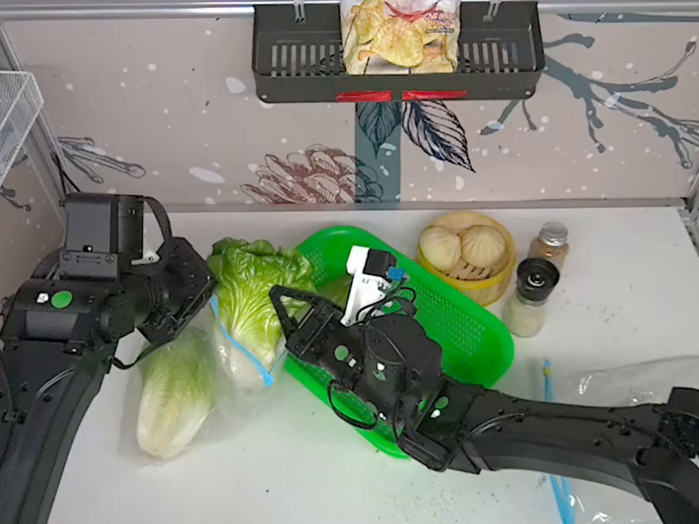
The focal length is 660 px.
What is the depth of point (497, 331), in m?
0.953
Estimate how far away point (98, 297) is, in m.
0.505
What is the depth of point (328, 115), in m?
1.153
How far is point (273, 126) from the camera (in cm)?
116.3
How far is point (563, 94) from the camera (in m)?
1.125
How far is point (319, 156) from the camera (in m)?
1.216
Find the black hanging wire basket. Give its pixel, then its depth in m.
(297, 49), 0.966 m
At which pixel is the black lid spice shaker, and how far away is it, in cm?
(537, 276), 98.4 cm
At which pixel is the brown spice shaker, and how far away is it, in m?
(552, 244), 1.040 m
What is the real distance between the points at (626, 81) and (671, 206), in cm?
28.5
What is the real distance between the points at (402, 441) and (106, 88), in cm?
79.9
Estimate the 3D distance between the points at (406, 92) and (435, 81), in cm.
4.4
